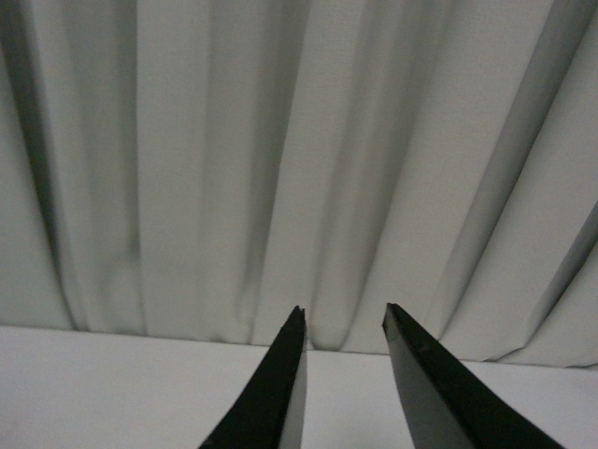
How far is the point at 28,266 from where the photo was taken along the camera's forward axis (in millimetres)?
441

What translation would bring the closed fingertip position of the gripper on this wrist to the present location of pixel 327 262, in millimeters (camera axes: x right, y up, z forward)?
(26, -18, 347)

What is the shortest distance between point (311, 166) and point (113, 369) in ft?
1.104

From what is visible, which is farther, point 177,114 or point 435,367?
point 177,114

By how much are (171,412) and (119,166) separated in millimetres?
275

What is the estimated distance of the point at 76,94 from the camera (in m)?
0.339

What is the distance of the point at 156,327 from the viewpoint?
0.493 m

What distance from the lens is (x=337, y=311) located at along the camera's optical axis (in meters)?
0.492

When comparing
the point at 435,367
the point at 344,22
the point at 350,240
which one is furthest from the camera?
the point at 350,240

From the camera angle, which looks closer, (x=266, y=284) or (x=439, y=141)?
(x=439, y=141)

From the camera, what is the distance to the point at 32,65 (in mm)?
335

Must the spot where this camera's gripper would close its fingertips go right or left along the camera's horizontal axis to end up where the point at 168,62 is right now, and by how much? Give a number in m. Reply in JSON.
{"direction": "left", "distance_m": 0.119}

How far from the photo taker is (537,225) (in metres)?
0.395

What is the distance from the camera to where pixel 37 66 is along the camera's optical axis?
0.326 metres

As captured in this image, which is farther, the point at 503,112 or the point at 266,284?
the point at 266,284

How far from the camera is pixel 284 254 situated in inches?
16.81

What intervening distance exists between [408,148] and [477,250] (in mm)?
165

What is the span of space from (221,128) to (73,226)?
21.1cm

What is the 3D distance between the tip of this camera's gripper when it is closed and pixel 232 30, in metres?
0.284

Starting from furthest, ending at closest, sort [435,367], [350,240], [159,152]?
[350,240] → [159,152] → [435,367]

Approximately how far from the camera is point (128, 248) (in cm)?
44.6

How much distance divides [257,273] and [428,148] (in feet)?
0.804

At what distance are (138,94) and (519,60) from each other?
0.326 meters

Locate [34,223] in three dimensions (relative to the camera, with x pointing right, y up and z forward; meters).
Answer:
(-0.299, 0.007, 0.415)

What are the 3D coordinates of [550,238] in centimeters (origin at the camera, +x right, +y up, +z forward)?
(27.4, -1.0, 40.2)

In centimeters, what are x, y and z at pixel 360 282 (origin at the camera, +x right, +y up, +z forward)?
(7.6, -6.6, 46.7)

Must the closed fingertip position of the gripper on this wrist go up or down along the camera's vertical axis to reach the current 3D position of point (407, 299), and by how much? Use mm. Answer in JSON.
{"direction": "down", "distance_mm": 65}
